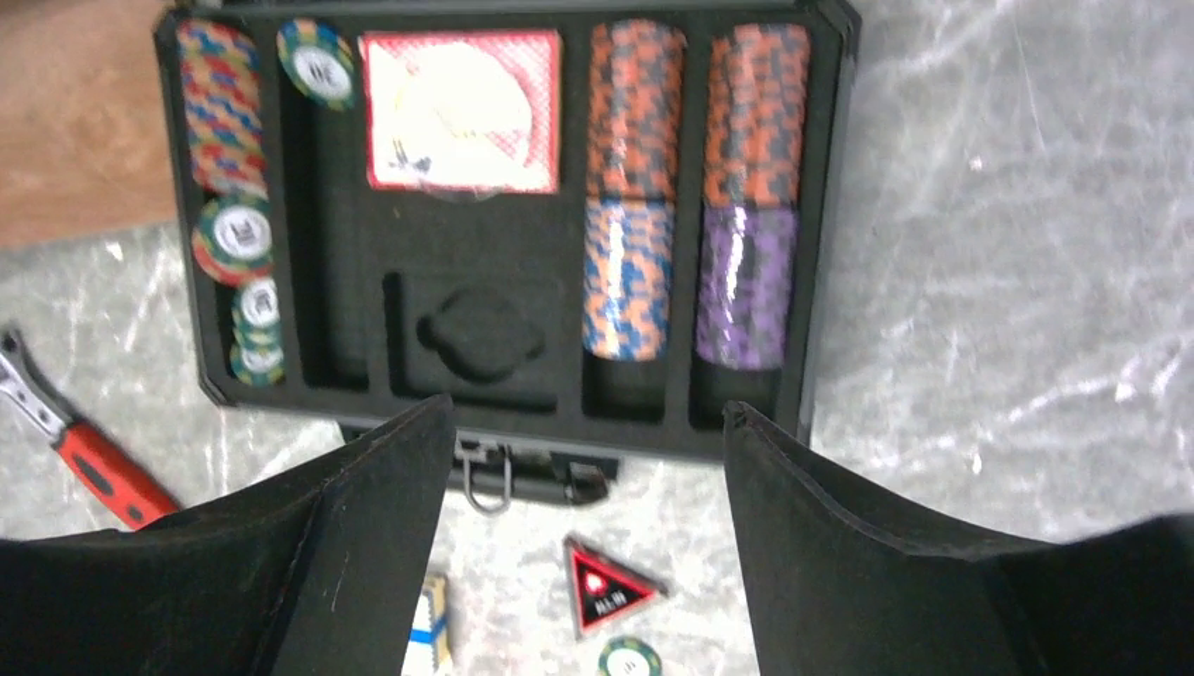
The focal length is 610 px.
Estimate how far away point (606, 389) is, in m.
0.309
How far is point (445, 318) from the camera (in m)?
0.324
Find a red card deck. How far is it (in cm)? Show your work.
Location: (462, 110)
Opposite edges: (368, 113), (558, 113)
Size in pixels = 558 - 368 = 190 px
Actual size ~ 8.9 cm
Depth = focal length * actual size / size in pixels = 610 * 8.9 / 190 = 28.6 cm
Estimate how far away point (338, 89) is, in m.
0.298
